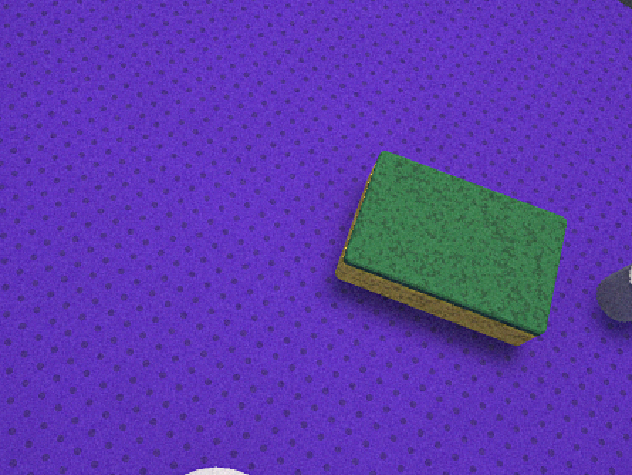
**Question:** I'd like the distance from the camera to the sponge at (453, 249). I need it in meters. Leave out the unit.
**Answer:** 0.324

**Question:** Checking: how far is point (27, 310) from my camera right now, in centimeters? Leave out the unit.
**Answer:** 30.4

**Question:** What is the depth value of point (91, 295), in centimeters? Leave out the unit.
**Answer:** 31.2

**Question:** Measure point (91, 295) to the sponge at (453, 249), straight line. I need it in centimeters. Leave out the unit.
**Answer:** 18.7

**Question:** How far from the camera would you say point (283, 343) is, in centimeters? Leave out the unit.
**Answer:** 31.9

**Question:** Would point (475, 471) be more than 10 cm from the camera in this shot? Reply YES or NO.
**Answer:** YES

